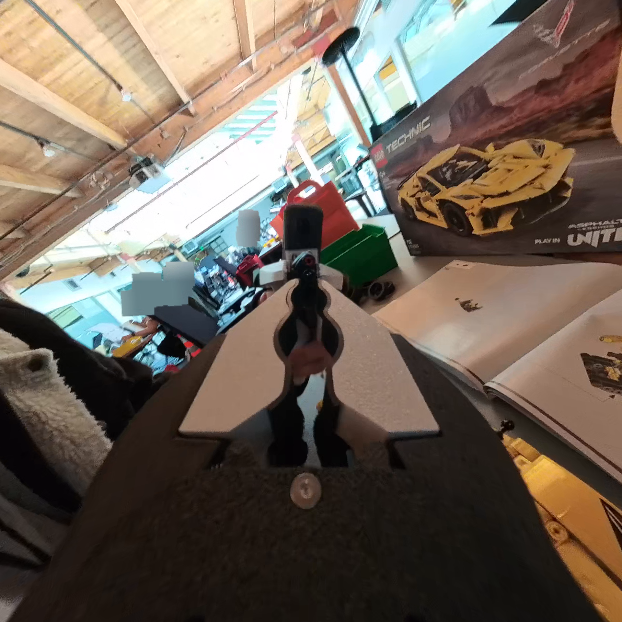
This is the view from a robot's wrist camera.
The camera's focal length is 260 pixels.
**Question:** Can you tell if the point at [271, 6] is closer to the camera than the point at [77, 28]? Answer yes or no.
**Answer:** no

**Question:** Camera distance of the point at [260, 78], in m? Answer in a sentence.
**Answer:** The camera is separated from the point at [260, 78] by 4.46 m.

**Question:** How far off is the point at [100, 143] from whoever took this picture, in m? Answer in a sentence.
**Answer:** From the viewpoint of this photo, the point at [100, 143] is 4.02 m away.

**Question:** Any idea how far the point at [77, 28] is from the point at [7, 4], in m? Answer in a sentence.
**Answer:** The distance from the point at [77, 28] to the point at [7, 4] is 0.56 m.

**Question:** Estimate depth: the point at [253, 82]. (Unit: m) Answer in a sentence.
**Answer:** The distance between the lens and the point at [253, 82] is 4.46 m.

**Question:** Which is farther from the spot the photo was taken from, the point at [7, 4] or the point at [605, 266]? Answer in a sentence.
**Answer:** Of the point at [7, 4] and the point at [605, 266], the one farther from the camera is the point at [7, 4].

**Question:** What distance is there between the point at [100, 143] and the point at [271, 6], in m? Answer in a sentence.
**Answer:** The distance separating the point at [100, 143] and the point at [271, 6] is roughly 3.23 m.

